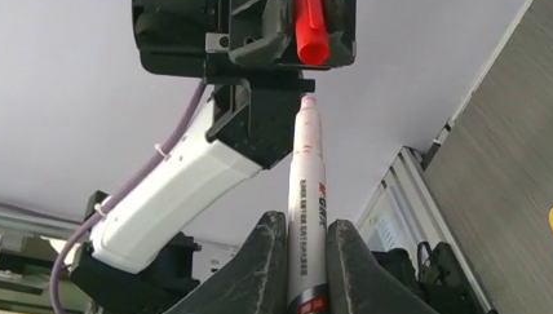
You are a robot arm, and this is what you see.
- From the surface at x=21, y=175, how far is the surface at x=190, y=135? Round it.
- roughly 21 inches
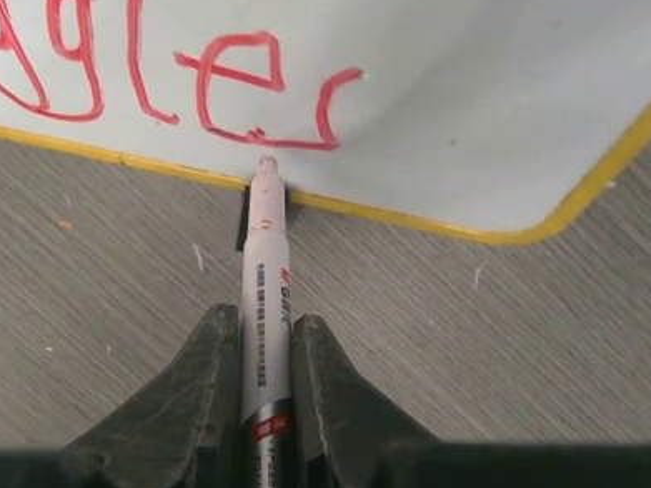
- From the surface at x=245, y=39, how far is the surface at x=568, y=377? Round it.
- roughly 7 inches
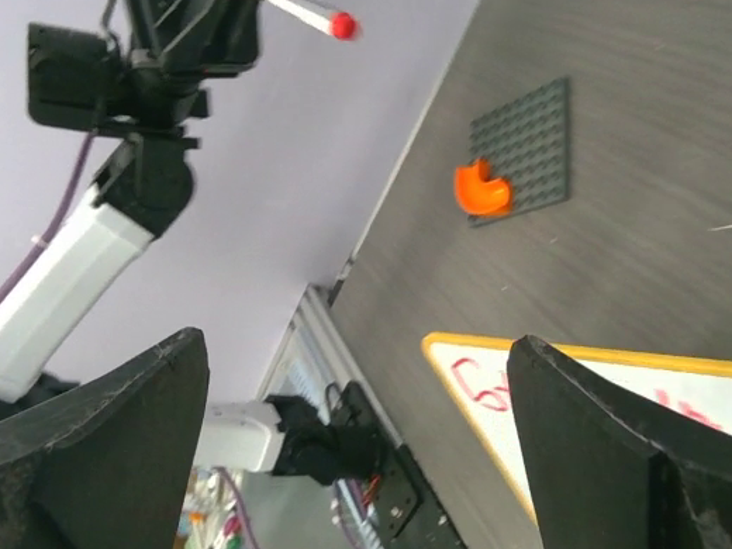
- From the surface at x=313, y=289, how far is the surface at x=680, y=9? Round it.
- roughly 25 inches
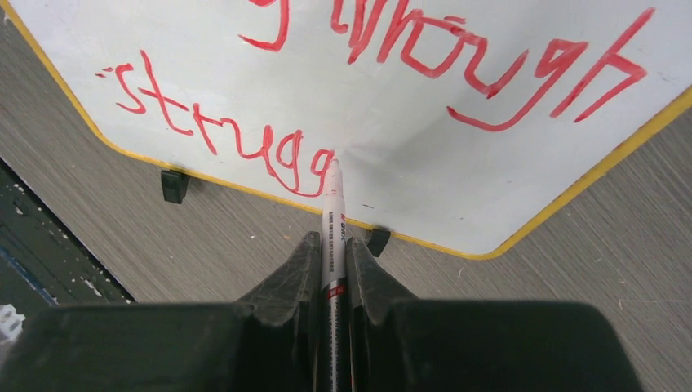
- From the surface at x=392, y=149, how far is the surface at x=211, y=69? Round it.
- roughly 4 inches
